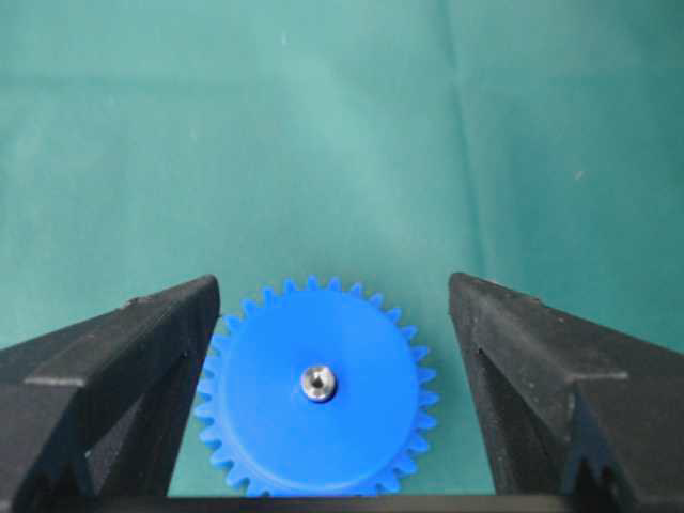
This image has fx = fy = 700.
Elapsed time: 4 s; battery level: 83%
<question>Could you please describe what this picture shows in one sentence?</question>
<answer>A blue toothed gear with a small metal piece at its centre sits between two dark gripper fingers, with a green cloth-like surface behind it.</answer>
<question>How far from the camera would you say the point at (439,88) is, in mm? Roughly is fine. Format: JSON</question>
<answer>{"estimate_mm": 347}</answer>
<question>What depth does the camera see the blue gear seen at (317,438) at, in mm? Roughly is fine. Format: JSON</question>
<answer>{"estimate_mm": 250}</answer>
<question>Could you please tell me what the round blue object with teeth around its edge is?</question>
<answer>A gear</answer>
<question>Work out how much farther the point at (188,47) lies from the camera than the point at (477,301) does. Measure in mm. Roughly is fine. Format: JSON</question>
<answer>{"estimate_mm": 210}</answer>
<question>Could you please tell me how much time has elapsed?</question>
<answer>The elapsed time is 4 seconds.</answer>
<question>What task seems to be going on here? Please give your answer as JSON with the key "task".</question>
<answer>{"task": "handling a blue gear with a gripper"}</answer>
